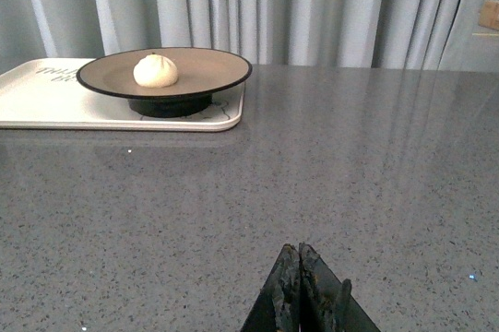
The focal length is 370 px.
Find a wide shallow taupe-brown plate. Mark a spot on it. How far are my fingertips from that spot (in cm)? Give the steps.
Where the fingertips would meet: pixel (287, 253), depth ≈ 10.0 cm
Wide shallow taupe-brown plate: pixel (207, 70), depth ≈ 54.3 cm
Ahead = object depth - fingertip depth = 54.3 - 10.0 = 44.3 cm
Right of the fingertips ≈ -8.2 cm
Down from the fingertips ≈ -17.2 cm
Total distance = √(ahead² + right² + down²) = √(44.3² + (-8.2)² + (-17.2)²) = 48.2 cm
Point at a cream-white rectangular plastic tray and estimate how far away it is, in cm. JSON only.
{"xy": [38, 95], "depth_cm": 52.4}
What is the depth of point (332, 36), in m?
0.70
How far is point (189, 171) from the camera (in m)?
0.36
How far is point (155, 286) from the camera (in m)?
0.24
